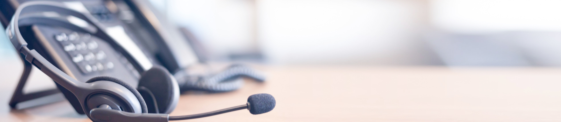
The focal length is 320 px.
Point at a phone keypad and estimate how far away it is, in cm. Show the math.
Position in the image: (84, 52)
Edges: (58, 33), (110, 69)
Size in the image = √((110 - 58)² + (69 - 33)²) = 63 px
Actual size ≈ 7.4 cm
Distance = focal length × actual size / size in the image = 320 × 7.4 / 63 = 37.6 cm
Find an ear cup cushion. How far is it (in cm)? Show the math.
Position in the image: (125, 86)
Edges: (95, 76), (147, 108)
Size in the image = √((147 - 95)² + (108 - 76)²) = 61 px
Actual size ≈ 5.4 cm
Distance = focal length × actual size / size in the image = 320 × 5.4 / 61 = 28.3 cm
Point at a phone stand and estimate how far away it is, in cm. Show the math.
Position in the image: (32, 96)
Edges: (15, 89), (63, 99)
Size in the image = √((63 - 15)² + (99 - 89)²) = 49 px
Actual size ≈ 5.9 cm
Distance = focal length × actual size / size in the image = 320 × 5.9 / 49 = 38.5 cm
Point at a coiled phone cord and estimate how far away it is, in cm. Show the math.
Position in the image: (218, 80)
Edges: (179, 83), (262, 74)
Size in the image = √((262 - 179)² + (83 - 74)²) = 83 px
Actual size ≈ 13.6 cm
Distance = focal length × actual size / size in the image = 320 × 13.6 / 83 = 52.4 cm
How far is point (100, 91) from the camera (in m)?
0.271
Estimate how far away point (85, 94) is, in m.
0.276
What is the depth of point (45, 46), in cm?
33.0
